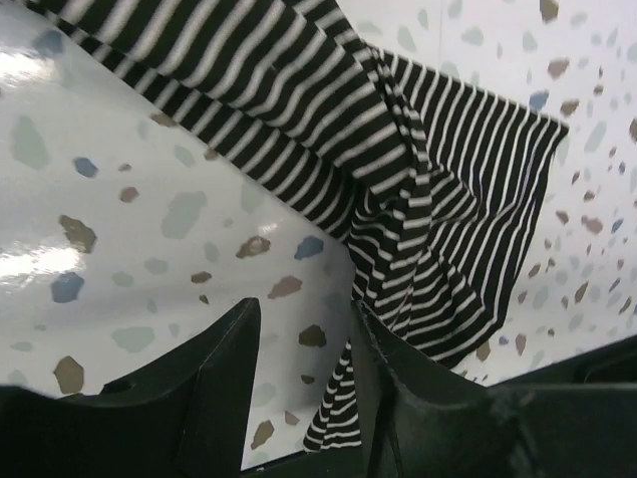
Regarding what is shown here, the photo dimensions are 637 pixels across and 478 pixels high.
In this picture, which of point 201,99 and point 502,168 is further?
point 502,168

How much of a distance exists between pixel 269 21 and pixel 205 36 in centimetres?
2.5

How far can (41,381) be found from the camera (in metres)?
0.187

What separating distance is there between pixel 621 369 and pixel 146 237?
1.428 feet

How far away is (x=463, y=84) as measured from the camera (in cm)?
23.7

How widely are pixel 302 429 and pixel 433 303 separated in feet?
0.384

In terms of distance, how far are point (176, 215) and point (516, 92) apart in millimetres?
227

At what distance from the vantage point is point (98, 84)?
169 mm

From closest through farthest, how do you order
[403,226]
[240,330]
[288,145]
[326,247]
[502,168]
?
1. [240,330]
2. [403,226]
3. [288,145]
4. [326,247]
5. [502,168]

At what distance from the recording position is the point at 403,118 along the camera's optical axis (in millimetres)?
167

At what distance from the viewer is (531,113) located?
26.2cm

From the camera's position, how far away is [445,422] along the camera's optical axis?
0.142 ft

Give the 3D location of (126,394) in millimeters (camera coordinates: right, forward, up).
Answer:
(-32, 64, -26)

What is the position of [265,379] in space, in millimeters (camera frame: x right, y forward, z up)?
(-32, 233, -84)

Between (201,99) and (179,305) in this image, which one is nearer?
(201,99)

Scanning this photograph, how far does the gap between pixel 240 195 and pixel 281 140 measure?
0.116 ft

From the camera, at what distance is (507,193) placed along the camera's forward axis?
0.860 ft

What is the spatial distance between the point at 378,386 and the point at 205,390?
3.4cm

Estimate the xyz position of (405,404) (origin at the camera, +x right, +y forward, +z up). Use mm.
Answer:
(13, 56, -24)

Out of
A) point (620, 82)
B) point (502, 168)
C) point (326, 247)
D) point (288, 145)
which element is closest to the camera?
point (288, 145)

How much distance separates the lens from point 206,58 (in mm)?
149

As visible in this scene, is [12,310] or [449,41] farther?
[449,41]

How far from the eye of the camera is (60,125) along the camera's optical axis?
0.548ft
